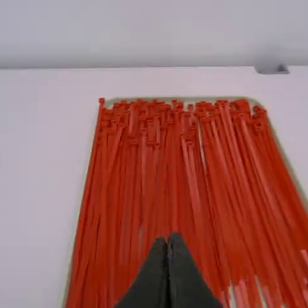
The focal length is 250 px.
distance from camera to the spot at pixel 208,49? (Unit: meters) 0.501 m
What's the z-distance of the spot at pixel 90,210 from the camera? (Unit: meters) 0.282 m
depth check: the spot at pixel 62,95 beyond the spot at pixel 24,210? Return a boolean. true
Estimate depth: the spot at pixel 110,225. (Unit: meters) 0.272 m
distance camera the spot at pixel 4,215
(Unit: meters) 0.287 m
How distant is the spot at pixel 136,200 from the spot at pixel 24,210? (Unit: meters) 0.128 m
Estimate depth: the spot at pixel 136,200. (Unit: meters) 0.291 m
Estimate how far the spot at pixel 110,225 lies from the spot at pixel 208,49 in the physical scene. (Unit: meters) 0.401 m
